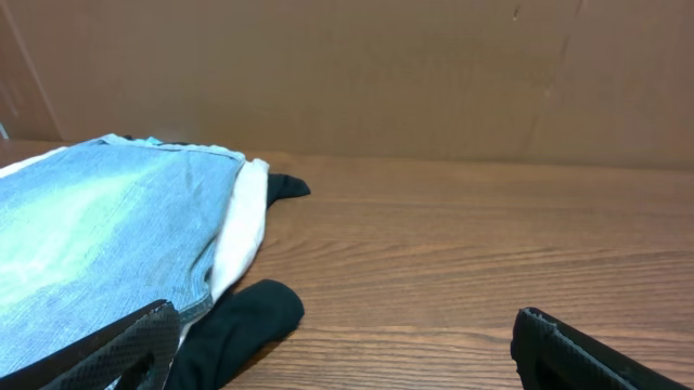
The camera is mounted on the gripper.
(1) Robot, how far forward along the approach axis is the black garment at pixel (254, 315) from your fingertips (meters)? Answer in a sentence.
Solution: The approach depth from the fingertips to the black garment at pixel (254, 315) is about 0.133 meters.
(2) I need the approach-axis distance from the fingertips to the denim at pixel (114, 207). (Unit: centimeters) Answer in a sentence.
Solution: To be level with the denim at pixel (114, 207), the gripper must still advance 22.4 centimeters.
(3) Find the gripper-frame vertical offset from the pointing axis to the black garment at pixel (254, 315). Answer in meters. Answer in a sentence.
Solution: The up/down offset of the black garment at pixel (254, 315) from the tool axis, in the gripper's frame, is 0.131 meters down.
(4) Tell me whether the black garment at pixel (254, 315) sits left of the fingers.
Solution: yes
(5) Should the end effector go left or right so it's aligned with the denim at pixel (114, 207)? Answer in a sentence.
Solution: In the photo, the denim at pixel (114, 207) is found to the left of the gripper.
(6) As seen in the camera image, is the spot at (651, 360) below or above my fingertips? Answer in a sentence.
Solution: The spot at (651, 360) appears below the fingertips in the camera image.
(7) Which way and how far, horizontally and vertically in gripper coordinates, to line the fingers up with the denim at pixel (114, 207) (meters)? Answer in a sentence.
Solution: In the tool frame, pointing the fingers straight at the denim at pixel (114, 207) calls for a shift of 0.224 meters left and 0.085 meters down.
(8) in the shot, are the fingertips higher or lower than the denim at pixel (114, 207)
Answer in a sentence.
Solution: The fingertips are lower in the shot.
